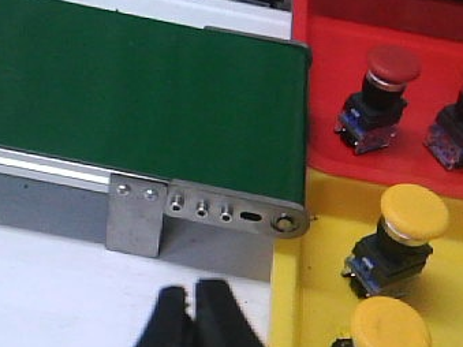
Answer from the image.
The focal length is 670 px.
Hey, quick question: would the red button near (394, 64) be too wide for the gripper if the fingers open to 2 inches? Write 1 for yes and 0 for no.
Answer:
0
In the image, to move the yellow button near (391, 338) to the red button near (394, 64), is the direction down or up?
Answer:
Up
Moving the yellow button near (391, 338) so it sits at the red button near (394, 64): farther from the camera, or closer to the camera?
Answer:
Farther
